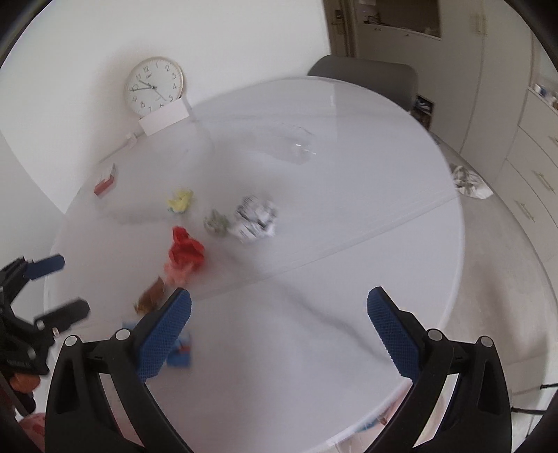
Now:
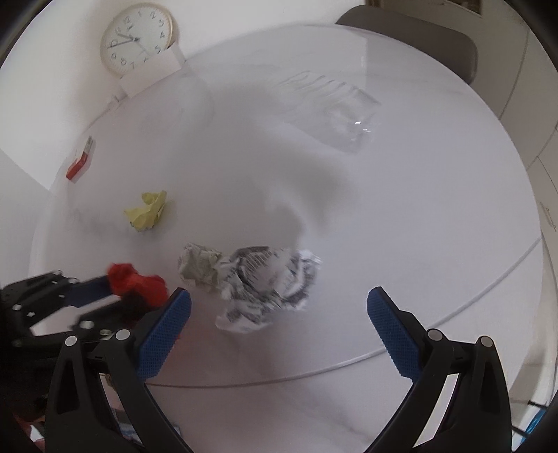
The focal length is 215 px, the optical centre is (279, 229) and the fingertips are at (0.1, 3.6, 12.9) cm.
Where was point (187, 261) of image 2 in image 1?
[210, 217]
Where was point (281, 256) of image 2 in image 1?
[259, 198]
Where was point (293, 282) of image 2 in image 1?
[266, 213]
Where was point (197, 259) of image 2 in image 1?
[215, 216]
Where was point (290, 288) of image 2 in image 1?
[265, 216]
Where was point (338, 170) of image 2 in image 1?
[289, 172]
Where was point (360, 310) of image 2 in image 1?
[309, 233]
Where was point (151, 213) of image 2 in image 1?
[184, 202]
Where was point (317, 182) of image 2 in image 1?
[278, 179]
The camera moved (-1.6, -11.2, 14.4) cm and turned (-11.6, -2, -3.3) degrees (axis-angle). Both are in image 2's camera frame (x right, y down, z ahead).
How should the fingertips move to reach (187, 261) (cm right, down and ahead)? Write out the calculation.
Match in image 1: (210, 217)
Lens distortion: small
With the camera's turn undone = (210, 217) rotated by (11.6, 2, 3.3) degrees = (218, 169)
Shift in y = 169 − 261 = -92 px
Pixels from centre = 169 − 229 = -60 px
Depth = (focal length × move down − pixels from centre × move ahead) / shift = (215 × (-11.2) − (-60) × 14.4) / (-92) = (-2408 − (-864)) / (-92) = -1544 / (-92) = 16.8 cm
Right of the camera ≈ -7.7 cm
Down from the camera ≈ 2.7 cm
From the fingertips = (right, down, depth) − fingertips = (-7.7, 2.7, 16.8) − (0.1, 3.6, 12.9) = (-7.8, -0.9, 3.9) cm
Between the fingers? no
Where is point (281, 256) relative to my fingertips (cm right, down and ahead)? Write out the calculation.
Match in image 1: (259, 198)
Lens distortion: small
With the camera's turn undone = (259, 198) rotated by (11.6, 2, 3.3) degrees = (269, 151)
Shift in y = 151 − 256 = -105 px
Pixels from centre = 151 − 229 = -78 px
Depth = (focal length × move down − pixels from centre × move ahead) / shift = (215 × (-11.2) − (-78) × 14.4) / (-105) = (-2408 − (-1123.2)) / (-105) = -1284.8 / (-105) = 12.2 cm
Right of the camera = (x − centre x) × depth / focal length = (281 − 279) × 12.2 / 215 = 0.1 cm
Down from the camera = (y − centre y) × depth / focal length = (256 − 229) × 12.2 / 215 = 1.5 cm
From the fingertips = (right, down, depth) − fingertips = (0.1, 1.5, 12.2) − (0.1, 3.6, 12.9) = (0.0, -2.1, -0.7) cm
Between the fingers? no
